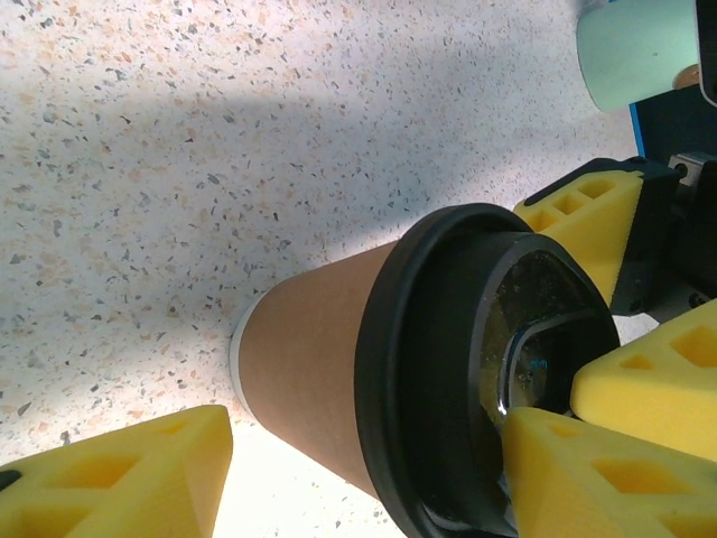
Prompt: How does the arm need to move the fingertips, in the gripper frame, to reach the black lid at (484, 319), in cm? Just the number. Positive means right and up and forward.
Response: +2.4, +2.4, +0.6

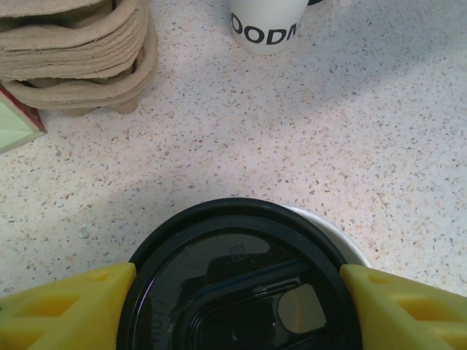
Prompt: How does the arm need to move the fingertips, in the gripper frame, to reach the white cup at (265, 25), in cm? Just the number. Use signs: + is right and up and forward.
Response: +2.2, +7.7, +20.5

